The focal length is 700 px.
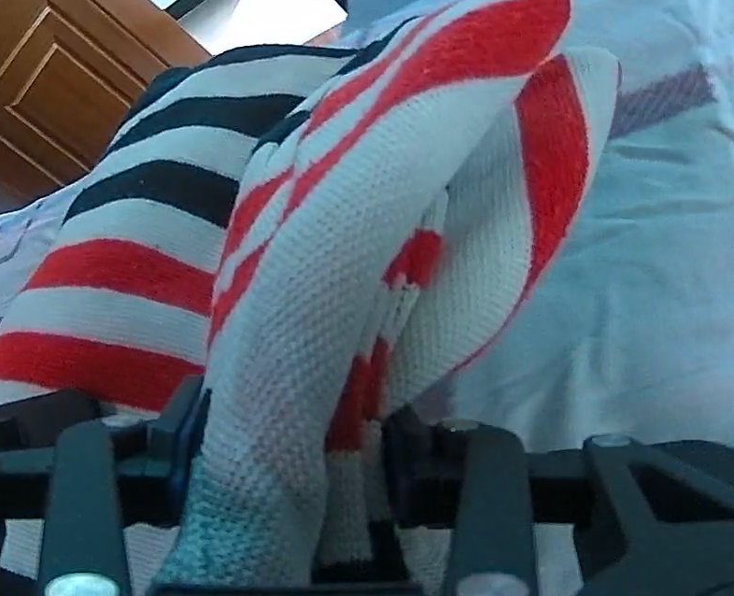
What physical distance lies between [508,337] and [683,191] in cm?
8.4

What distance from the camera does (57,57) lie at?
202.8cm

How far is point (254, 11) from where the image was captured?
9.513ft

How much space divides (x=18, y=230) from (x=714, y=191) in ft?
2.381

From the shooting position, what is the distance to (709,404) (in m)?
0.189

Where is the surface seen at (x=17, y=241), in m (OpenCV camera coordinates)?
(-0.394, -0.059, 0.709)

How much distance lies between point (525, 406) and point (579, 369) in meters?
0.023

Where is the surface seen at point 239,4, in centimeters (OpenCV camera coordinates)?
(-60.3, -141.6, 308.1)

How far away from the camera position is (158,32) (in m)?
2.329

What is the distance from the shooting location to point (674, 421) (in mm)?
193

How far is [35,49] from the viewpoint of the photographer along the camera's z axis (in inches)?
77.53

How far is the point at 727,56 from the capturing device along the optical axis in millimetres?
238

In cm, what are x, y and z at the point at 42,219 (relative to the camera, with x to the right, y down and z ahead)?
(-35.2, -8.1, 69.0)

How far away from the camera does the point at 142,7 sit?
90.66 inches

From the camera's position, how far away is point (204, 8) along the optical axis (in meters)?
3.361
